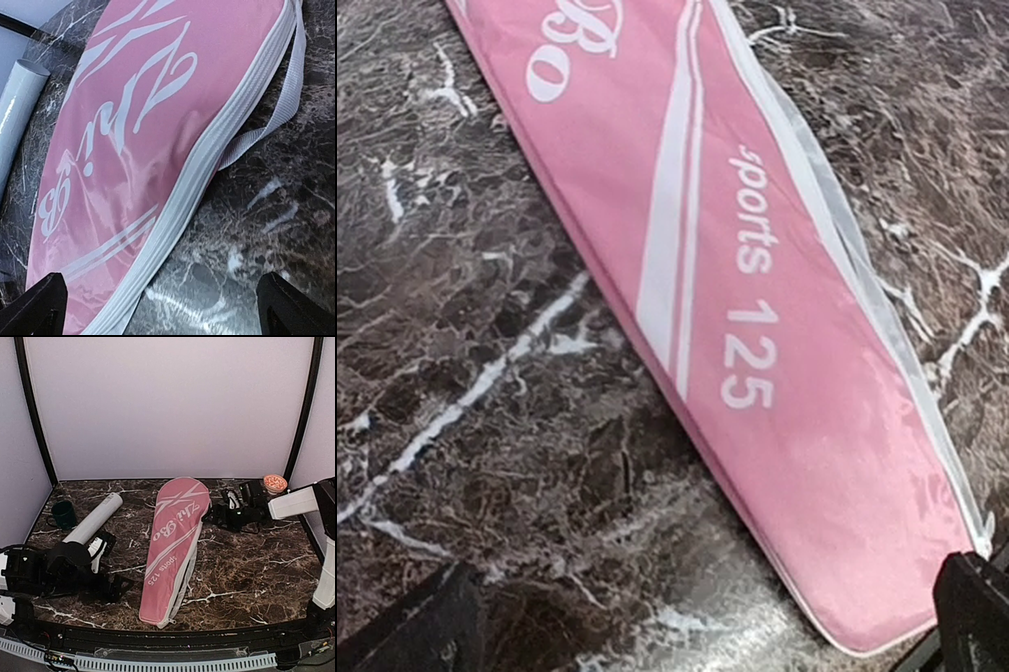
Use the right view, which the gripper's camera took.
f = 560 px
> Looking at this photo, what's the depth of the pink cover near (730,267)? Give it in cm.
22.4 centimeters, roughly.
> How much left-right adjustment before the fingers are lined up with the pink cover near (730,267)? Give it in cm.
0.9 centimeters to the right.
